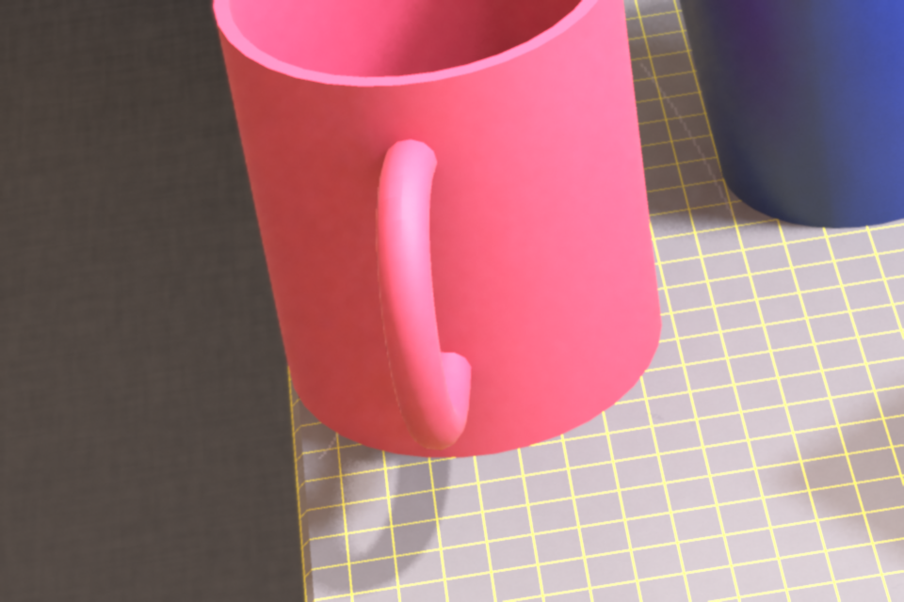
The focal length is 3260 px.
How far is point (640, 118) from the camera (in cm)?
76.1
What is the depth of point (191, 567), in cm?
163.1
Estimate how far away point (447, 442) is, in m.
0.631
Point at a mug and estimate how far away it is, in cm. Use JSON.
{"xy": [460, 186], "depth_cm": 63.0}
